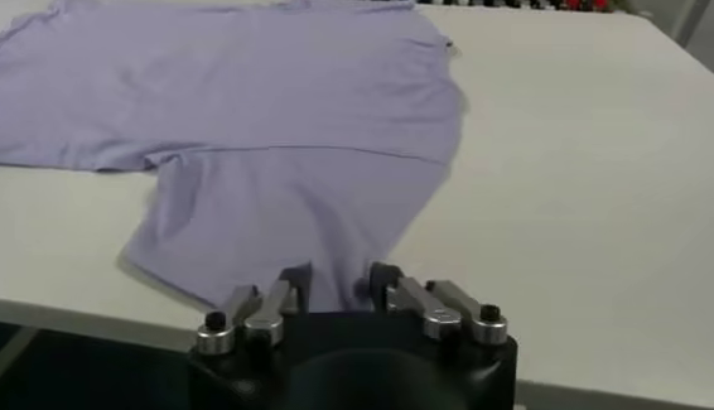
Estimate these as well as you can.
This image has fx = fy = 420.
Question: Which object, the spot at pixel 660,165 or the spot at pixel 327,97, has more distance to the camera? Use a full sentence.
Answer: Comparing how far the spot at pixel 660,165 and the spot at pixel 327,97 are from the camera, the farther is the spot at pixel 327,97.

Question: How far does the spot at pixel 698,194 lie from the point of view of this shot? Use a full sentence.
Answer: The estimated depth of the spot at pixel 698,194 from the camera is 11.3 inches.

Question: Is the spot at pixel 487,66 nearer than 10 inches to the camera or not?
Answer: No

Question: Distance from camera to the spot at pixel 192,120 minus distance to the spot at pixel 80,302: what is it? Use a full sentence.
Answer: From the camera, the spot at pixel 192,120 is more distant than the spot at pixel 80,302 by 5.3 inches.

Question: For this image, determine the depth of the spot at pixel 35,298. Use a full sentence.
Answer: As far as I can tell, the spot at pixel 35,298 is 8.9 inches from the camera.

